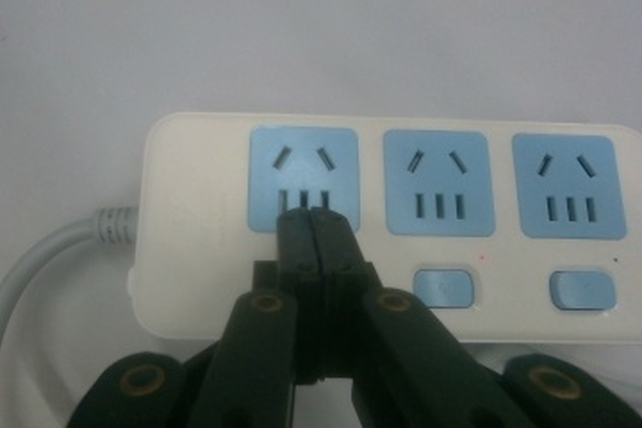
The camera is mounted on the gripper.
**Can u tell how long the blue switch seen at (582,289) is
(Unit: meters) Tell me briefly.**
It measures roughly 0.019 meters.

**Not the length, the width: how wide is the blue switch seen at (582,289) (meters)? Tell me briefly.**
Close to 0.011 meters.

**The power strip seen at (496,209) and the blue switch seen at (582,289): distance (meters)? Tell me briefly.**
Close to 0.034 meters.

